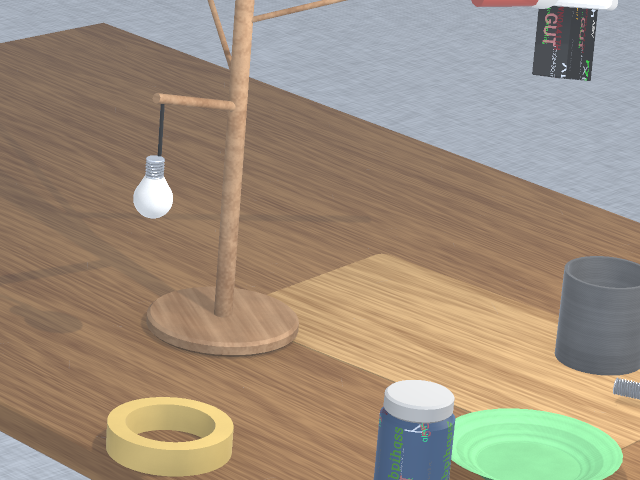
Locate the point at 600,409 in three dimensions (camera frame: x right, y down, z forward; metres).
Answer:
(0.251, 0.152, 2.490)

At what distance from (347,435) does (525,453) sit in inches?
6.06

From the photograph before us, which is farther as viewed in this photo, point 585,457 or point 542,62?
point 542,62

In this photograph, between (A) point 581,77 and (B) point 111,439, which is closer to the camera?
(B) point 111,439

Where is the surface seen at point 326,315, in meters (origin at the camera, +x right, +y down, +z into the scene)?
(0.006, 0.072, 2.649)

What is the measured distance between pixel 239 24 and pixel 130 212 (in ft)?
1.436

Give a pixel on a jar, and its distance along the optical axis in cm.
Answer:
(415,432), 221.8 cm

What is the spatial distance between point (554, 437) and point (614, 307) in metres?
0.187

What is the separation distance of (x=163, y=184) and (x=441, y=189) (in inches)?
24.24

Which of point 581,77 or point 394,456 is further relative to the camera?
point 581,77

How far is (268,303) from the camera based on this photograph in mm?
2628

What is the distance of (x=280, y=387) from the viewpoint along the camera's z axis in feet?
8.153

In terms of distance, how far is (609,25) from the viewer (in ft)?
20.461

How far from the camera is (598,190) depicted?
203.87 inches

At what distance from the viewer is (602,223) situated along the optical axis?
9.688 feet

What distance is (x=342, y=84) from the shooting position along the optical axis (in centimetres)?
567.2

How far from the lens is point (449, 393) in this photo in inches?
88.28

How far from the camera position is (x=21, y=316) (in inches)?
102.07
